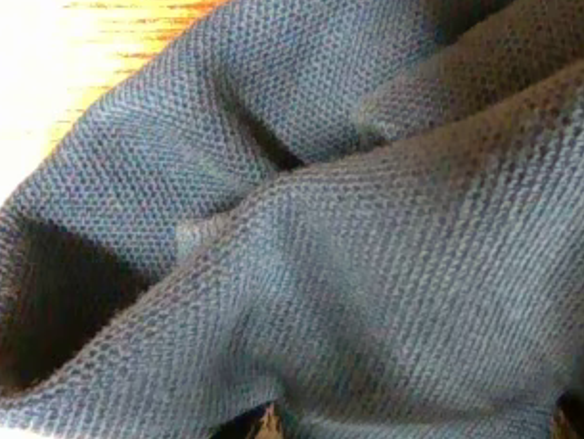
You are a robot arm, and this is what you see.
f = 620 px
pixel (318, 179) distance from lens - 8 cm
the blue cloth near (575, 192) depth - 7 cm
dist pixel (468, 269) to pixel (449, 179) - 1 cm
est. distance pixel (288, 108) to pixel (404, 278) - 3 cm
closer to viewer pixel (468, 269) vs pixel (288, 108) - pixel (468, 269)
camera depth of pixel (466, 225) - 7 cm
